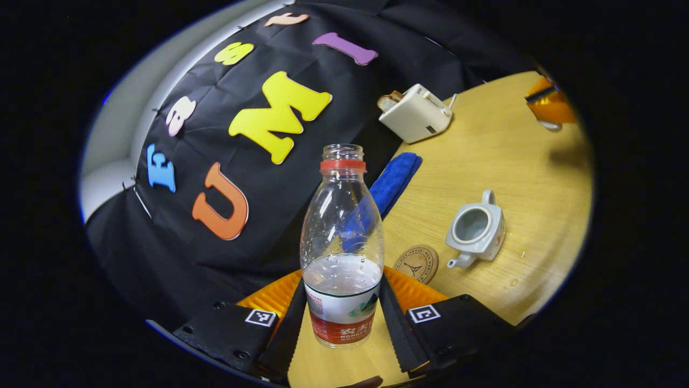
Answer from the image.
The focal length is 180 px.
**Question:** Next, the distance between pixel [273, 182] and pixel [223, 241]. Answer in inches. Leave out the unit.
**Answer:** 14.6

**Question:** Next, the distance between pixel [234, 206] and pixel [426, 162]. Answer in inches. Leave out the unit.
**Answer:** 25.9

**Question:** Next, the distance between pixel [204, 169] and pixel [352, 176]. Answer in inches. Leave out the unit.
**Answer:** 28.8

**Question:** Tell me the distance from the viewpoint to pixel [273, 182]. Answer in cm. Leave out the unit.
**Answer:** 54.5

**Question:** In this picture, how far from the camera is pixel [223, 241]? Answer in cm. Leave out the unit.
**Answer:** 56.6

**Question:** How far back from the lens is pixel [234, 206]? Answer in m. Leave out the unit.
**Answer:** 0.555

